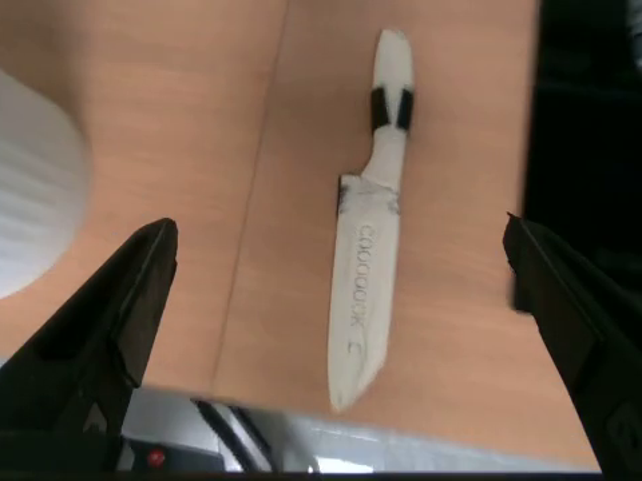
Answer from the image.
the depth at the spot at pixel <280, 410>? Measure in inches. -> Roughly 11.8 in.
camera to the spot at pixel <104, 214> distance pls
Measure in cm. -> Roughly 32.7 cm from the viewpoint.
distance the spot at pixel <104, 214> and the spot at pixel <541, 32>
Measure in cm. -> roughly 37.1 cm
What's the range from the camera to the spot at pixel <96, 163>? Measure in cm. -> It's roughly 33.6 cm from the lens.
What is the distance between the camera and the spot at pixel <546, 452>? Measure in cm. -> The camera is 29.6 cm from the spot at pixel <546, 452>.
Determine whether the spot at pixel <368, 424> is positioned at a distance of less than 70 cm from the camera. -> Yes.
